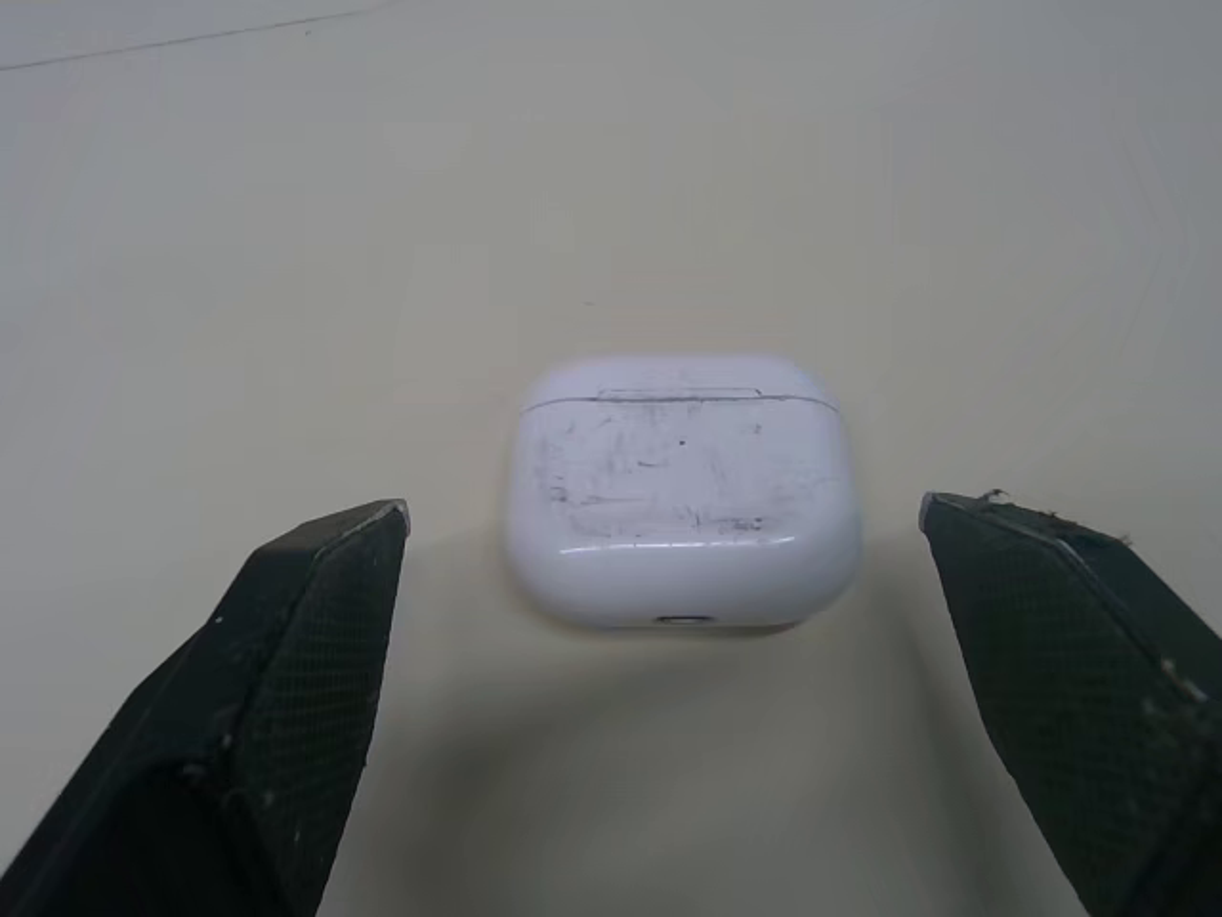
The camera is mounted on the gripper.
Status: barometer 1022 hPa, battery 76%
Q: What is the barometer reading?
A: The barometer reads 1022 hPa.
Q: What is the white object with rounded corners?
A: It is a wireless earbud charging case.
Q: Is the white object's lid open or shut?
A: Shut.
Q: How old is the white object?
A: Can't tell from the photo.
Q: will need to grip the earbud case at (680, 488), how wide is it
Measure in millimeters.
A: About 48 millimeters, judging by the image.
